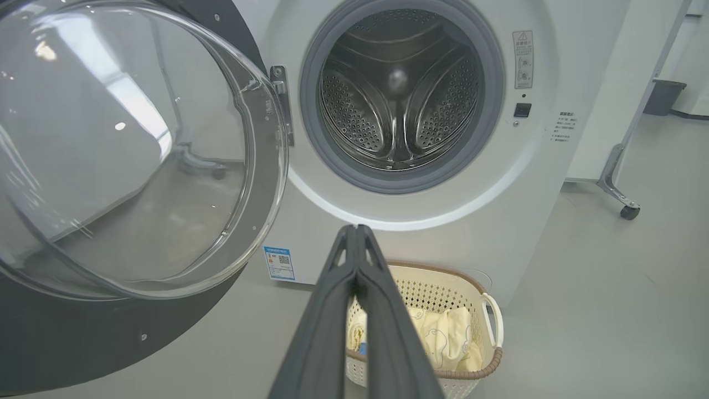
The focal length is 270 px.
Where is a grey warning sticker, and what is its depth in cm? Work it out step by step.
Location: (523, 60)
Edges: (522, 31), (525, 88)
Apparent size = sqrt((525 - 522)^2 + (88 - 31)^2) = 57 px
Actual size: about 7.8 cm
Depth = focal length * actual size / apparent size = 270 * 7.8 / 57 = 36.9 cm
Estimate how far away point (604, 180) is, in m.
1.073
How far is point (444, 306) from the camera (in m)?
0.587
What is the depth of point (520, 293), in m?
0.684
